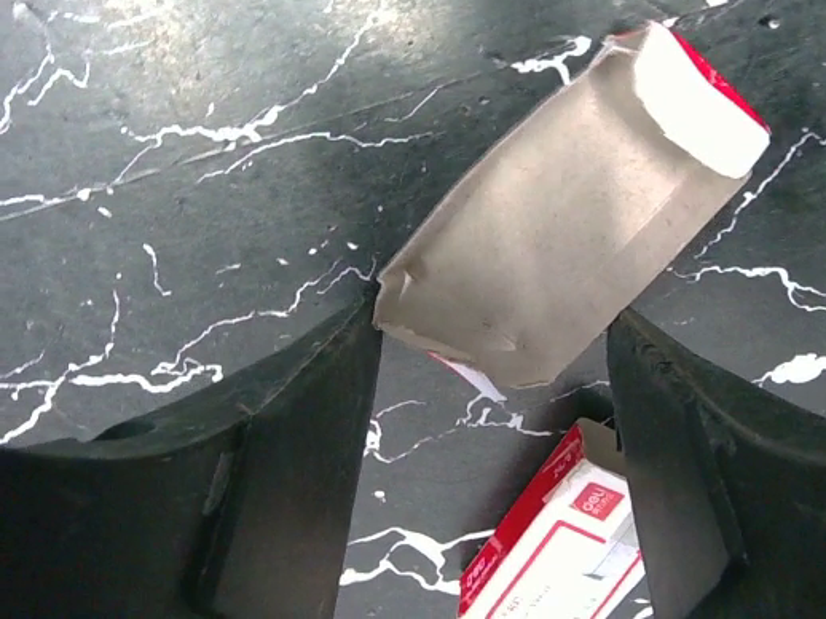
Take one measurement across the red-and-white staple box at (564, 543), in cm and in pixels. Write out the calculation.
True size ≈ 3.8 cm
Endpoints: (512, 505), (628, 591)
Size in the image = √((628 − 512)² + (591 − 505)²) = 144 px
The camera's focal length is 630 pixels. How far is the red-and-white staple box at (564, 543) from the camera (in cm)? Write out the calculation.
Depth = focal length × true size ÷ size in the image = 630 × 3.8 ÷ 144 = 16.6 cm
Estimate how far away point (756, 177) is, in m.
0.139
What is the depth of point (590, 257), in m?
0.108
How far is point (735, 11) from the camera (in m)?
0.125
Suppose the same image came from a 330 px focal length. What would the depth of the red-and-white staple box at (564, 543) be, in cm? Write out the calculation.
Depth = focal length × true size ÷ size in the image = 330 × 3.8 ÷ 144 = 8.7 cm
